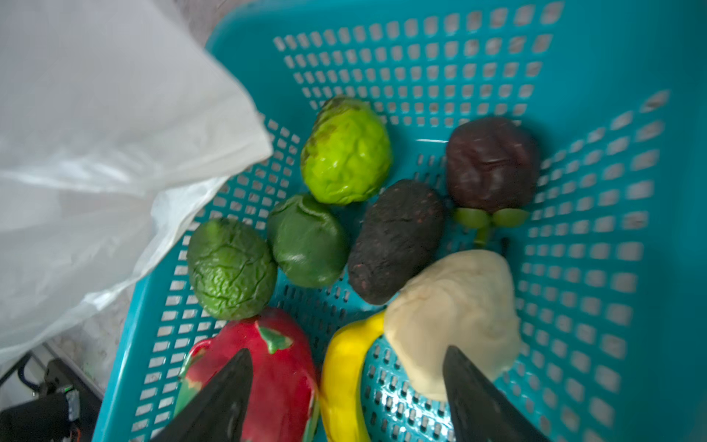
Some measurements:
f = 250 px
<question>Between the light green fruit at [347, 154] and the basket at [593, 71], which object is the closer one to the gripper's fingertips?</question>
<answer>The light green fruit</answer>
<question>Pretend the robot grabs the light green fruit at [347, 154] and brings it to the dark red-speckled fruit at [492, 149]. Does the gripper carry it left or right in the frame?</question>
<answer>Right</answer>
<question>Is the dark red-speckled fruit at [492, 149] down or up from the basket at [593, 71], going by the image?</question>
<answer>Down</answer>
